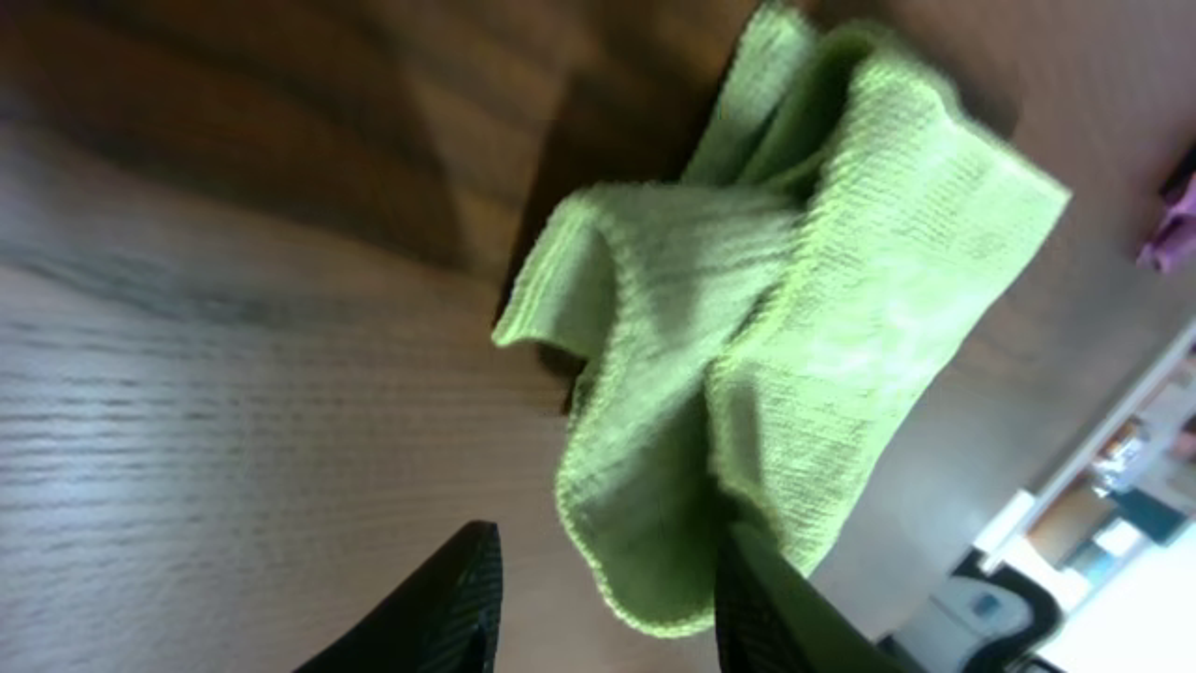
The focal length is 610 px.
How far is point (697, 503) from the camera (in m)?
0.144
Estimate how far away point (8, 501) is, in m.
0.090
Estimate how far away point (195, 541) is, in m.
0.113
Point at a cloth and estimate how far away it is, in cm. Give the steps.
Location: (767, 292)
Edges: (577, 545), (915, 58)
Span in pixels = sqrt((915 - 577)^2 + (545 - 58)^2) = 593 px
Physical span ≈ 11.6 cm
Distance from the camera = focal length * physical span / span in pixels = 610 * 11.6 / 593 = 11.9 cm
